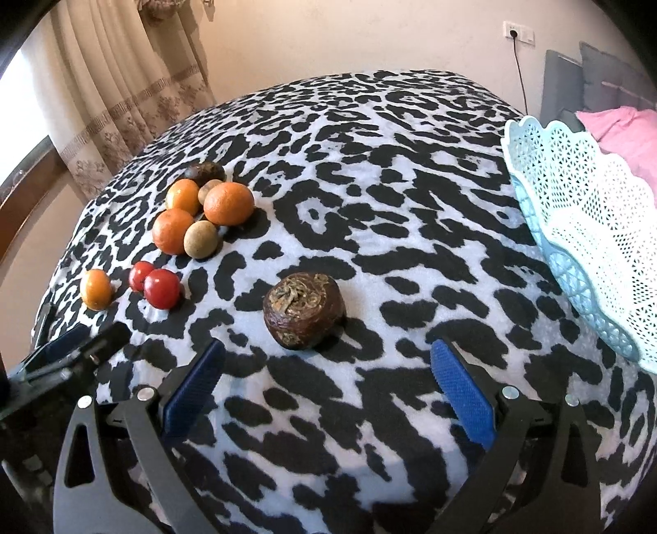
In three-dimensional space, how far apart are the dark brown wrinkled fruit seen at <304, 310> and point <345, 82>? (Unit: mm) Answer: Straight line: 442 mm.
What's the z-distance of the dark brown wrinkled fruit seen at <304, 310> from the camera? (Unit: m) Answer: 0.12 m.
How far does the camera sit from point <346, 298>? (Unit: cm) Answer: About 14 cm from the camera.
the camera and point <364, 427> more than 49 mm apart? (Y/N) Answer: Y
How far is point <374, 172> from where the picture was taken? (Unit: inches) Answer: About 8 in.
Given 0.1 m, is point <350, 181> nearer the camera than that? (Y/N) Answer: N
